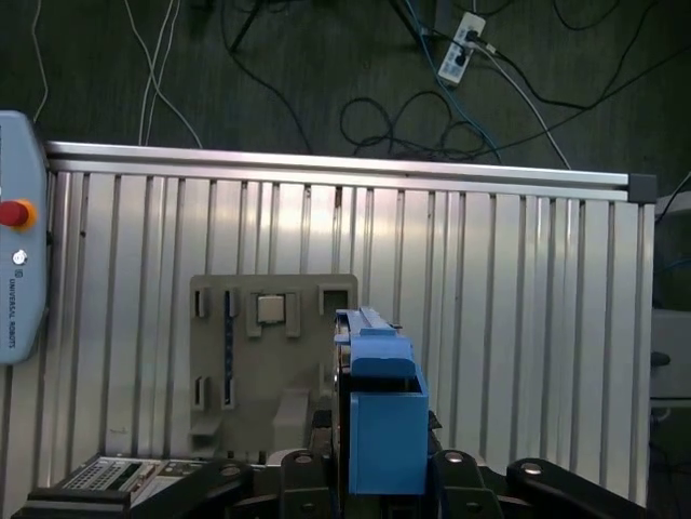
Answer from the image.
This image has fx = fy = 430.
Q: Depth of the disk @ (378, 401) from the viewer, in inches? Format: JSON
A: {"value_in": 4.4}
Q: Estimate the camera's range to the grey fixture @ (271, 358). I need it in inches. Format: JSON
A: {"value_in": 20.9}
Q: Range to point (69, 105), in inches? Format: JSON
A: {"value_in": 54.6}
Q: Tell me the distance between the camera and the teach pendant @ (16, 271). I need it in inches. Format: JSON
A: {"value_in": 19.4}
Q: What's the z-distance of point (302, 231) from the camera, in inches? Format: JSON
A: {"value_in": 21.5}
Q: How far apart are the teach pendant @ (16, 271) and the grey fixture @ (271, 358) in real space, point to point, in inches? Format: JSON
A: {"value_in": 12.3}
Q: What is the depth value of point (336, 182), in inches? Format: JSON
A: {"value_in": 21.6}
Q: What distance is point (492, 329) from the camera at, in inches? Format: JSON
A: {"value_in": 21.6}
